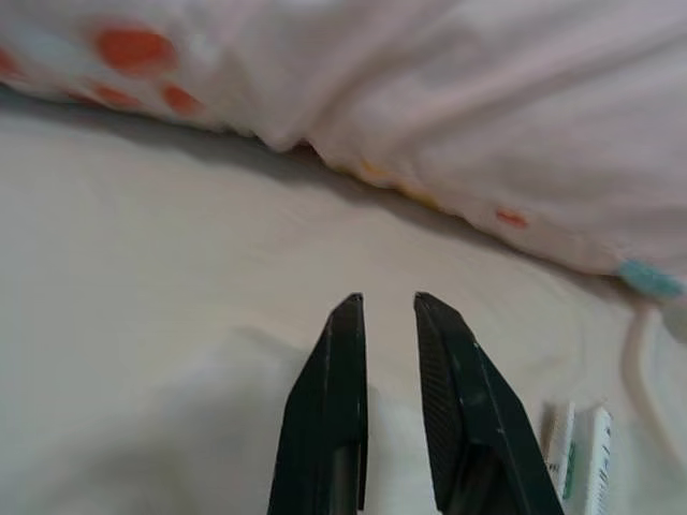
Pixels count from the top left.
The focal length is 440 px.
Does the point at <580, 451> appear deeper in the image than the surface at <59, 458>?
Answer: Yes
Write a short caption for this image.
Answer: A robot gripper held open above a pale, sheet-like surface.
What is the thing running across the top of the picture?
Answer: It is a soft, whitish piece of fabric with coloured spots, perhaps a pillow or blanket.
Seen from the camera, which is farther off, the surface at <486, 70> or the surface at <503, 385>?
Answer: The surface at <486, 70>
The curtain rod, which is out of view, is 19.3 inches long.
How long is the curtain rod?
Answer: 19.3 inches
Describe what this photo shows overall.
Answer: Two dark gripper fingers reach up from the bottom of the picture over a pale, cloth-like surface. A whitish fabric item with orange, yellow and teal marks stretches across the top. Part of something white with a bit of green and some small print shows at the lower right.
